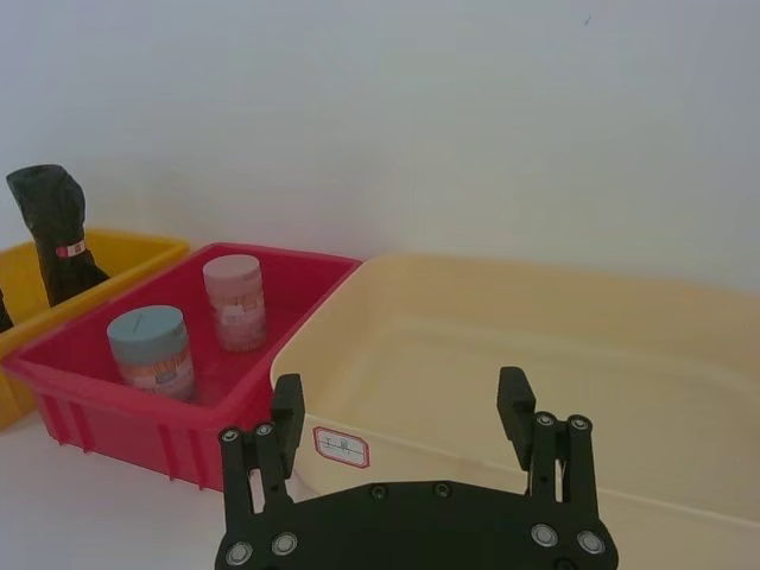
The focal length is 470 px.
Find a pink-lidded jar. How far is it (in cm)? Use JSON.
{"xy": [230, 276], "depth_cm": 40.2}
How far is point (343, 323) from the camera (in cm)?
39.6
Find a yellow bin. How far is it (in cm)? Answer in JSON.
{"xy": [127, 255], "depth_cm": 52.9}
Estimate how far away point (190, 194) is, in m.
0.506
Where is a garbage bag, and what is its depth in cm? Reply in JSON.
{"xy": [49, 196], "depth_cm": 40.1}
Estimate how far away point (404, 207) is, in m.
0.446
